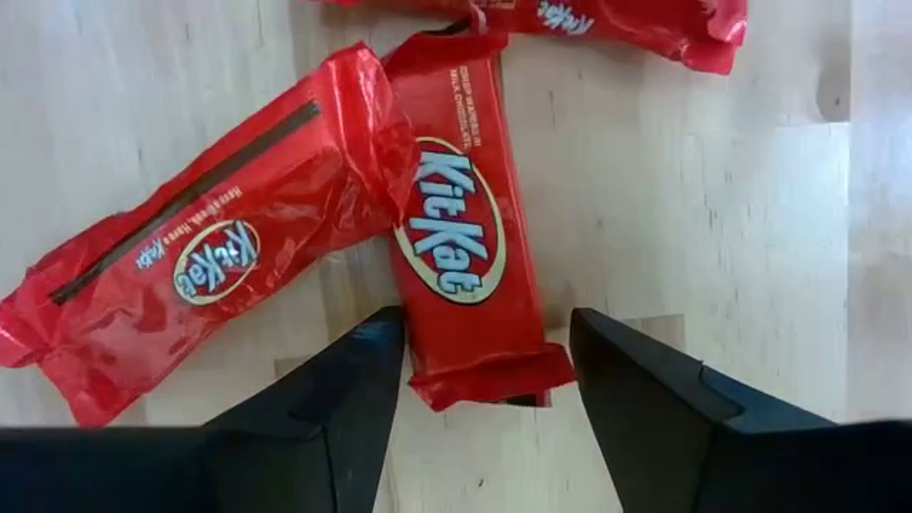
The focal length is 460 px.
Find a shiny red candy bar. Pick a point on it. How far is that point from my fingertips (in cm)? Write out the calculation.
Where the fingertips would meet: at (500, 335), depth ~ 10.9 cm
Shiny red candy bar: at (295, 187), depth ~ 7.6 cm
Ahead = object depth - fingertip depth = 7.6 - 10.9 = -3.3 cm
Right of the fingertips ~ -3.7 cm
Down from the fingertips ~ -3.0 cm
Straight-line distance = sqrt(ahead**2 + right**2 + down**2) = sqrt((-3.3)**2 + (-3.7)**2 + (-3.0)**2) = 5.8 cm
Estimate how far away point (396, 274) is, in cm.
9.1
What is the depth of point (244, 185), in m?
0.08
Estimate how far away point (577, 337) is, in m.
0.10
